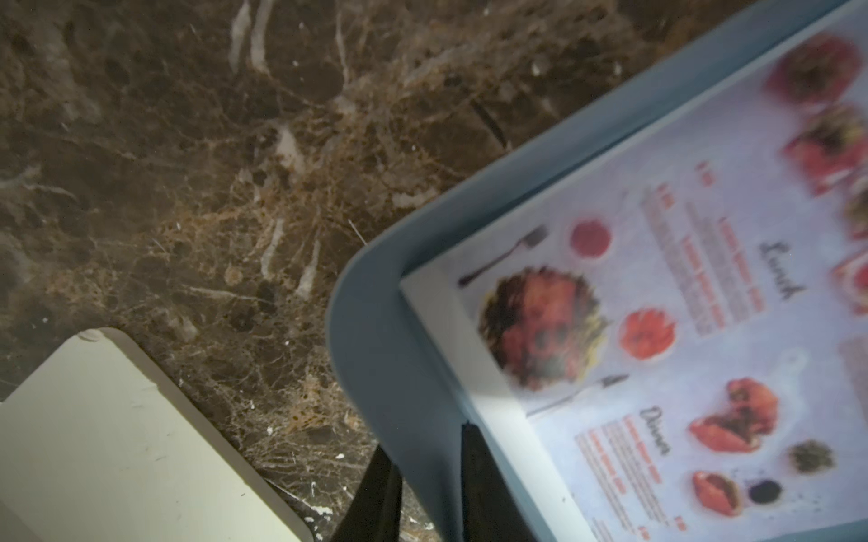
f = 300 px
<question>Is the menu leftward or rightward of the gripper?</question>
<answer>The lateral correction needed for the menu is to the right.</answer>
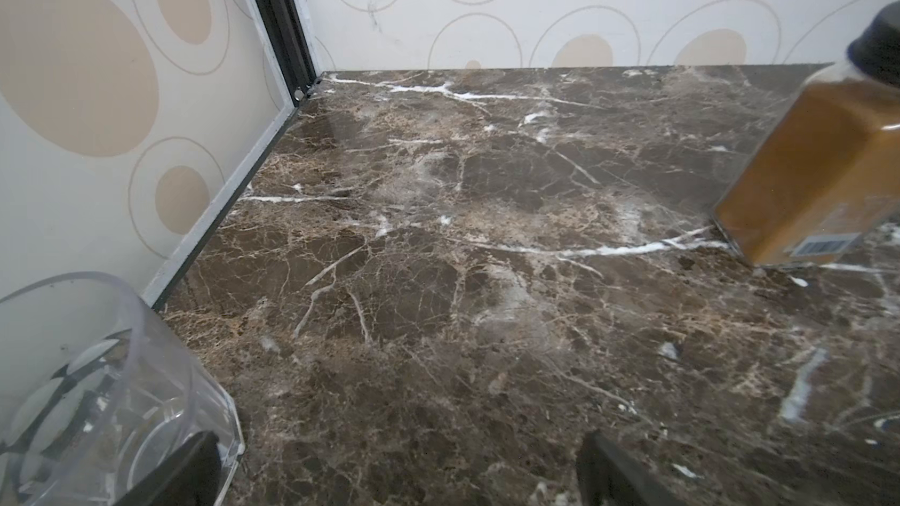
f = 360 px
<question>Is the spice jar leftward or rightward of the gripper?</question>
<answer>The lateral correction needed for the spice jar is to the right.</answer>
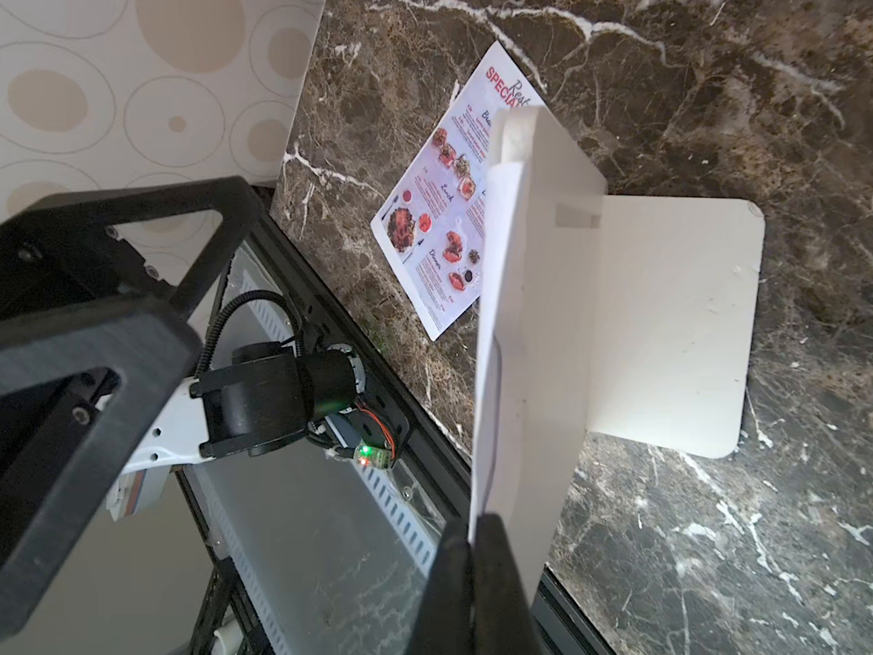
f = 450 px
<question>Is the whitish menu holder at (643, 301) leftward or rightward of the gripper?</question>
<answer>The lateral correction needed for the whitish menu holder is to the right.</answer>
